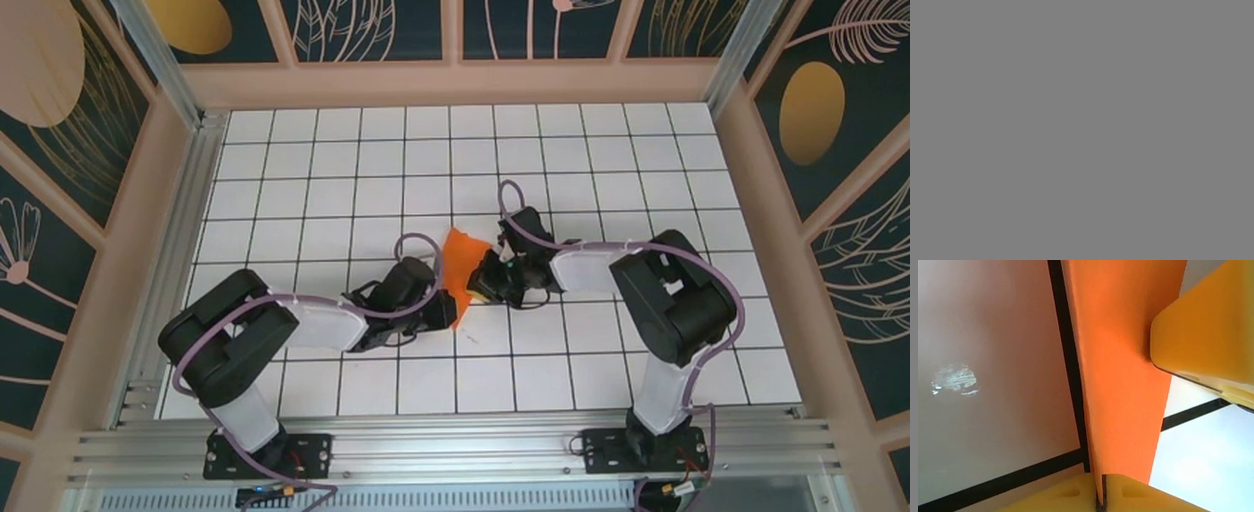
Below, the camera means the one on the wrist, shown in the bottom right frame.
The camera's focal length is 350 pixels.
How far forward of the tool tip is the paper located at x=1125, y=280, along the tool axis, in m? 0.038
